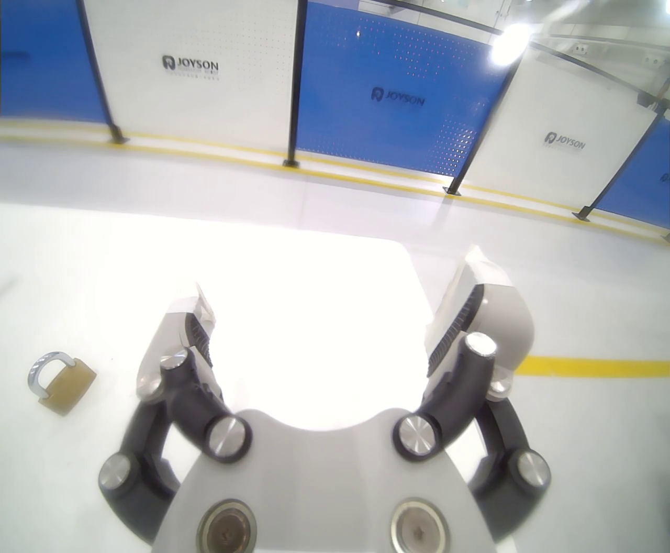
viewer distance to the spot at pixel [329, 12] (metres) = 1.48
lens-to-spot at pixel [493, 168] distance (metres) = 2.13
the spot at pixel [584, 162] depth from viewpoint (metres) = 2.02
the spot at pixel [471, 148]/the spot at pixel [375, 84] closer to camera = spot at pixel [375, 84]
